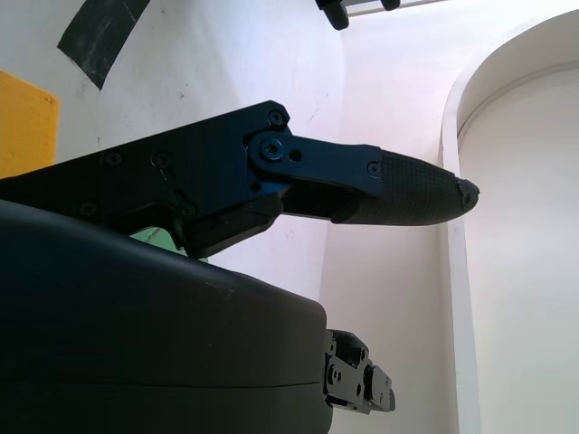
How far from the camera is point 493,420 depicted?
1.628ft

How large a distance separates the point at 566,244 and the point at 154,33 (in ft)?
2.085

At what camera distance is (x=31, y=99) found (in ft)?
0.375

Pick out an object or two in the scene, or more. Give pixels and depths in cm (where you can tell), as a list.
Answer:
- green block [158, 237]
- yellow block [22, 121]: 11.2 cm

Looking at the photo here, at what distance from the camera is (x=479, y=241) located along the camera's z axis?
605 millimetres

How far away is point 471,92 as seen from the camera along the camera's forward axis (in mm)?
746

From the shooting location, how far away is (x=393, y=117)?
85.3 cm

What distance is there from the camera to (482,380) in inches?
20.41

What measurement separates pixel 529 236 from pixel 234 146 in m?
0.639

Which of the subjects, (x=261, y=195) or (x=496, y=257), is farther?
(x=496, y=257)

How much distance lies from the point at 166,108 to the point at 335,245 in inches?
18.73

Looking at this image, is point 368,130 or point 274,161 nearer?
point 274,161

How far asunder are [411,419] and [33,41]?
24.49 inches

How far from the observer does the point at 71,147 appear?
18.1cm

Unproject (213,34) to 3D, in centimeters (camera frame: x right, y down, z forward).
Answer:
(-7.5, -16.3, 31.4)

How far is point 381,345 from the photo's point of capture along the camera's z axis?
592 millimetres

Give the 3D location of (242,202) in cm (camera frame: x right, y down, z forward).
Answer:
(-1.3, -0.3, 8.2)

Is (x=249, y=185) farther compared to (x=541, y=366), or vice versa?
(x=541, y=366)
